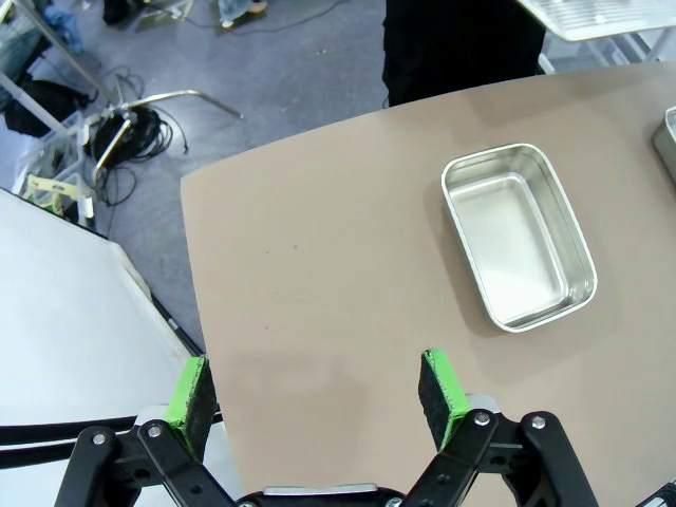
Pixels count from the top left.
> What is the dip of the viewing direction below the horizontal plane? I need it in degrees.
74
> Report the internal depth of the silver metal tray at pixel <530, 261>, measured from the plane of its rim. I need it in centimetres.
4.6
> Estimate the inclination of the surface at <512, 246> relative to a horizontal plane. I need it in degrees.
1
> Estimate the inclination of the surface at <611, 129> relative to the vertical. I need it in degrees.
90
